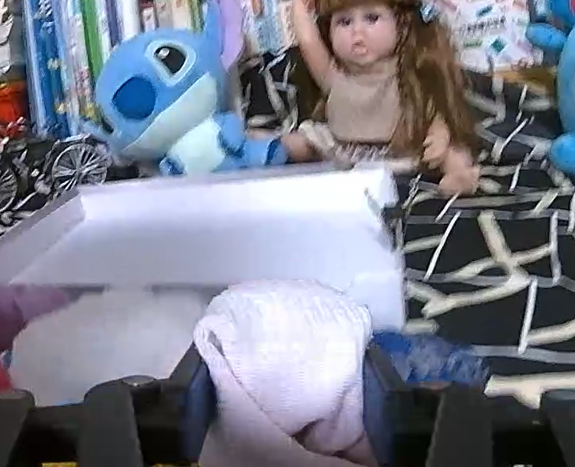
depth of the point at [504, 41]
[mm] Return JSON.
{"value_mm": 626}
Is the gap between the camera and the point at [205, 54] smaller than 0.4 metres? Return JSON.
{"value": false}
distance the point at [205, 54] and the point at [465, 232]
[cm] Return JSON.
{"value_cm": 30.9}
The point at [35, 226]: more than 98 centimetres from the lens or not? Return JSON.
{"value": false}
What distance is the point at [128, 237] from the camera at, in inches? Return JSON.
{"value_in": 19.4}
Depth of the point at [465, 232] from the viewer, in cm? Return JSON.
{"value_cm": 42.8}
